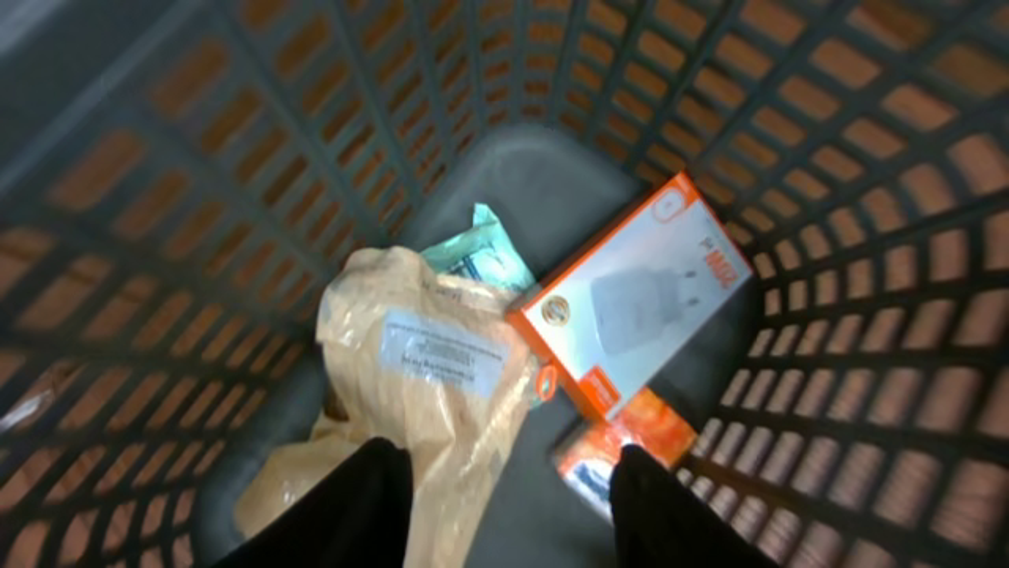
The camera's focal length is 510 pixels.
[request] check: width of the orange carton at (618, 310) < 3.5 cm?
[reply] nope
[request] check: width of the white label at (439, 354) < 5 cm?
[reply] yep
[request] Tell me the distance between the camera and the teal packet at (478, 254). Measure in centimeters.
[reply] 32.0
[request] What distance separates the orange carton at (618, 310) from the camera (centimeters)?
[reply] 28.5
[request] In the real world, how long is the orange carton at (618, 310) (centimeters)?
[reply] 14.5
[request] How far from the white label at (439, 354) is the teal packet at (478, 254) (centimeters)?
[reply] 7.2
